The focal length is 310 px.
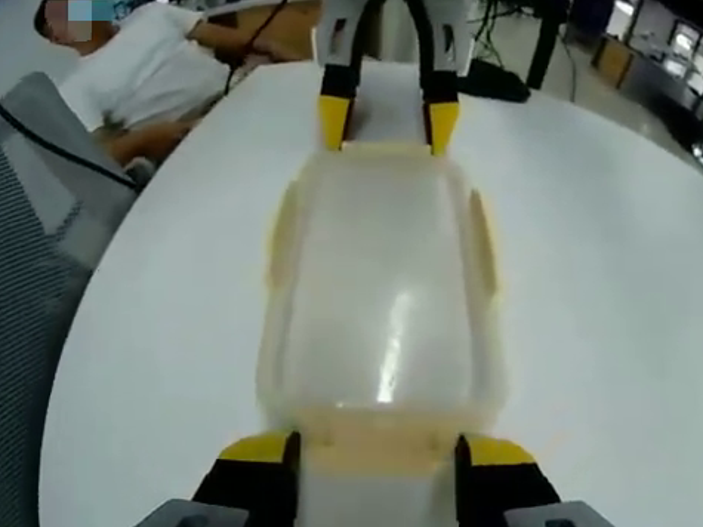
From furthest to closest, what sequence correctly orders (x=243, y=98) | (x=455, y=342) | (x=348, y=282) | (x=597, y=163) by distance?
(x=243, y=98)
(x=597, y=163)
(x=348, y=282)
(x=455, y=342)

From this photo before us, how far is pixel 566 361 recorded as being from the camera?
4.99 inches

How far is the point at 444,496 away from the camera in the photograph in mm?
98

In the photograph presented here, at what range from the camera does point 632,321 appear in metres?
0.14

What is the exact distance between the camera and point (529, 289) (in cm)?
15.2

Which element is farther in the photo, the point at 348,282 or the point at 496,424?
the point at 348,282

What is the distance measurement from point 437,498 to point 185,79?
899mm

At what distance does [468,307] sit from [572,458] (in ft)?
0.31

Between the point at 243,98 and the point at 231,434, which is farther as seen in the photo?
the point at 243,98

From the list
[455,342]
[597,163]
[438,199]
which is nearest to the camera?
[455,342]

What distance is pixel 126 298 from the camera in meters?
0.16

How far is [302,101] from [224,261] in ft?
0.64

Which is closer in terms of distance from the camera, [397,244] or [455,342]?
[455,342]

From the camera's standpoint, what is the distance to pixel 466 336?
0.14 meters

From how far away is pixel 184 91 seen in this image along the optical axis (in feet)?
2.01

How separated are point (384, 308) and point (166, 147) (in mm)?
580

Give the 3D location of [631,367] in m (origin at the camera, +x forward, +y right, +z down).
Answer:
(0.119, 0.160, 0.055)

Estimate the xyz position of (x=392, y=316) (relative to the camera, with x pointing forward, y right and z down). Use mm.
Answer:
(145, 19, 25)

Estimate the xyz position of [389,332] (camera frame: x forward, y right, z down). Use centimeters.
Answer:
(14.0, 1.8, 3.1)

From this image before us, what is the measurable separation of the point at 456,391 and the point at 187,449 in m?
0.13

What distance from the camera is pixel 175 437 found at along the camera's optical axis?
0.378ft

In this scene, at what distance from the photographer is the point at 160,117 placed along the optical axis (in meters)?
0.60

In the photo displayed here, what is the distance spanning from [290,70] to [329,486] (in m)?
0.42
